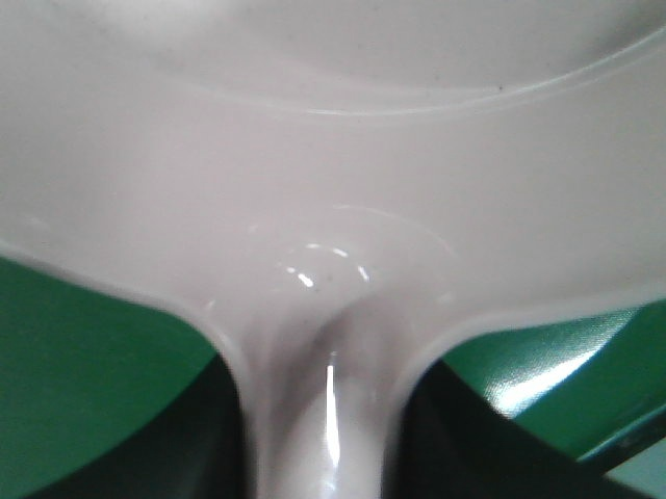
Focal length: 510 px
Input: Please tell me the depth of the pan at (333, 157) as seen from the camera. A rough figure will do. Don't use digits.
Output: One hundred nineteen millimetres
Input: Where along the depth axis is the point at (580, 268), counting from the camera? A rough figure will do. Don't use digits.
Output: One hundred nineteen millimetres
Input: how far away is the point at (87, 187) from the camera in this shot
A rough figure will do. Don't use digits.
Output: One hundred eleven millimetres
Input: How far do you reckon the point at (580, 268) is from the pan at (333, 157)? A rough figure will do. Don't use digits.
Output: Sixty-two millimetres
